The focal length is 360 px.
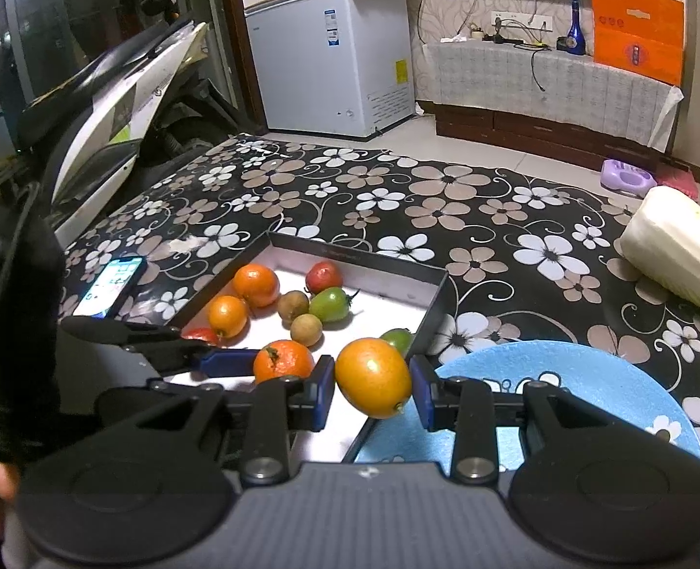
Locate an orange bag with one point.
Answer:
(638, 31)

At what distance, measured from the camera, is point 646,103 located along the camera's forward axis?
0.95 meters

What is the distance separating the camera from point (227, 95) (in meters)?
2.09

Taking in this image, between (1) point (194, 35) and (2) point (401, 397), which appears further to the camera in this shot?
(1) point (194, 35)

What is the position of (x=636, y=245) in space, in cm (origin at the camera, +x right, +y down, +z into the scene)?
(24.9, -3.3, 24.2)

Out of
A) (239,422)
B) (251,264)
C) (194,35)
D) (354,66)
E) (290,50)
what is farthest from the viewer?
(290,50)

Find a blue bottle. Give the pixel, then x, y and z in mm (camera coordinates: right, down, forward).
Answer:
[575,29], at (1042, -1197, 1128)

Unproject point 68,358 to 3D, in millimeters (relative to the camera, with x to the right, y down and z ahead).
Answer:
(-128, 34, 125)

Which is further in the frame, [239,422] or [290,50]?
[290,50]

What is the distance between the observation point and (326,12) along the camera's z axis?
4.600 ft

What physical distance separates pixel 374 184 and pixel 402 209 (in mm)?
78

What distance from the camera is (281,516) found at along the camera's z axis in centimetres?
4.6

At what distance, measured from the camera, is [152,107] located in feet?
3.09

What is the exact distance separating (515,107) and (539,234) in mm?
1422

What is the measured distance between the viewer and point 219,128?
53.27 inches

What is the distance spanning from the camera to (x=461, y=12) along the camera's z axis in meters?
1.54

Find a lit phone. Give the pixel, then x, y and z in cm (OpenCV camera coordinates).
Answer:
(110, 287), at (-28.5, 0.6, 36.2)

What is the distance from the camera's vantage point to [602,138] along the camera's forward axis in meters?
1.20

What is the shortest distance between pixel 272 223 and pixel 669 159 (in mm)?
1963

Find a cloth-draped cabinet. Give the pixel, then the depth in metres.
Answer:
[550, 97], 1.252 metres

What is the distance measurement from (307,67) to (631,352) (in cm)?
198.7

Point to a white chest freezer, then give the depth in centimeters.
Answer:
(336, 58), 157.0 centimeters
